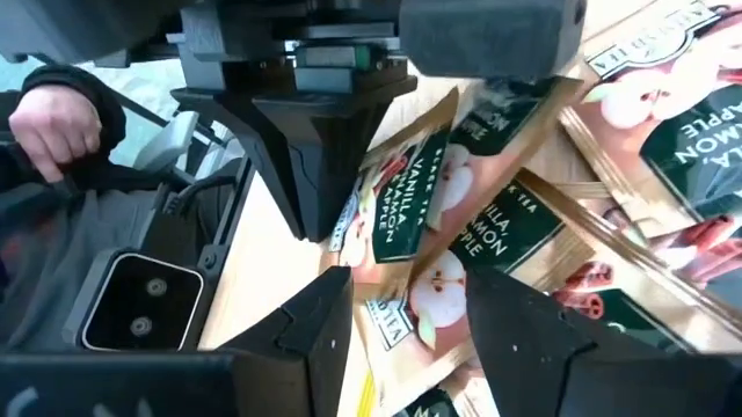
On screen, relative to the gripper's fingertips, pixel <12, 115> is higher.
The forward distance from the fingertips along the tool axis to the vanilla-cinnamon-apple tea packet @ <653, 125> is 1.1 cm.
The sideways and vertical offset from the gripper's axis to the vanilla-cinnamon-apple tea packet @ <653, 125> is 6.8 cm right and 4.2 cm up.
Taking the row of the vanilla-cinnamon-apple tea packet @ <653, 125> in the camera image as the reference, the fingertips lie below it.
